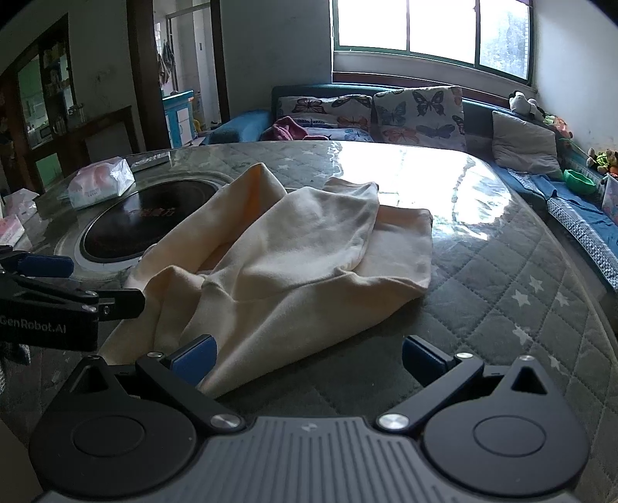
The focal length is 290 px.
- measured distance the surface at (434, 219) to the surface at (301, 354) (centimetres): 25.2
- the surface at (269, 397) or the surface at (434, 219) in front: surface at (269, 397)
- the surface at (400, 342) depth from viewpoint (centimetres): 20.8
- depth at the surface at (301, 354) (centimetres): 19.8
